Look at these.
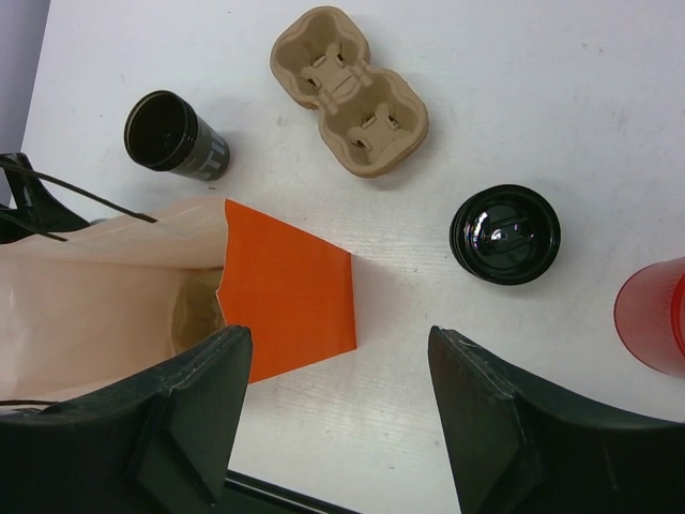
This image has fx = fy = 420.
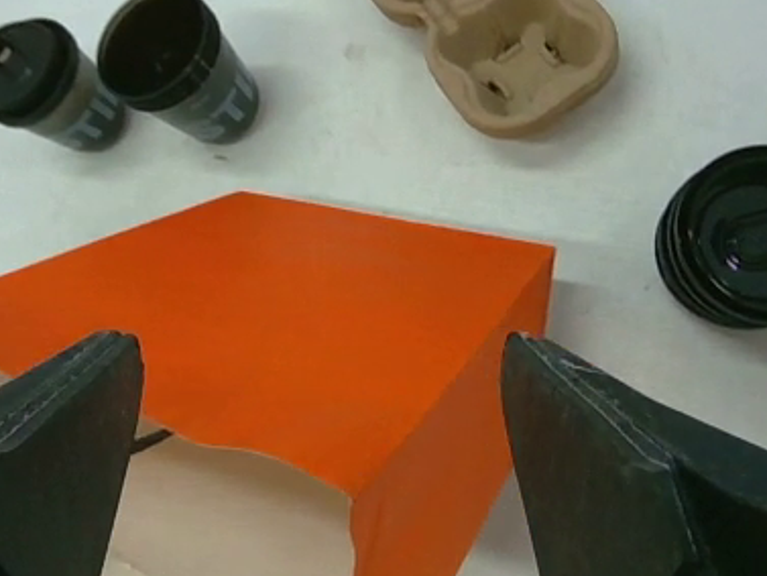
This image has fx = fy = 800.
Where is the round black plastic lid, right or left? left
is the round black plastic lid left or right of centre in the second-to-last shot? right
